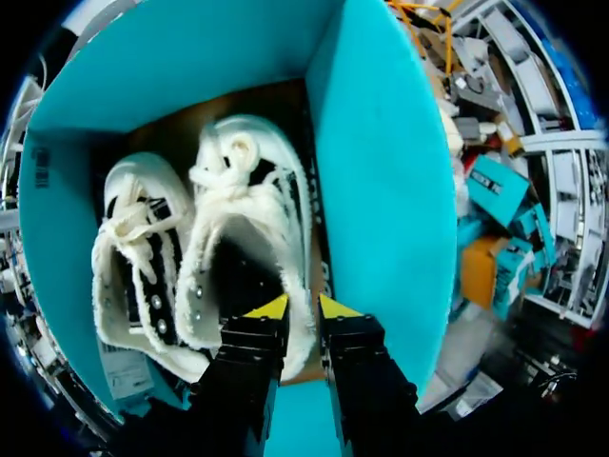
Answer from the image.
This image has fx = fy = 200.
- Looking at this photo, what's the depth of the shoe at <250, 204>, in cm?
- 12.8 centimeters
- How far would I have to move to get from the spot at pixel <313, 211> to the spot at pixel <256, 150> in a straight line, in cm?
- 8.4 centimeters
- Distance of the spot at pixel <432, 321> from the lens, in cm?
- 7.3 centimeters
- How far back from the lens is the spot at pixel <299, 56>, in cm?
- 13.3 centimeters
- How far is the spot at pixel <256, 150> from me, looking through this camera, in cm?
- 13.6 centimeters
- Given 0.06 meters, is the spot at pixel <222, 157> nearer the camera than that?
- no
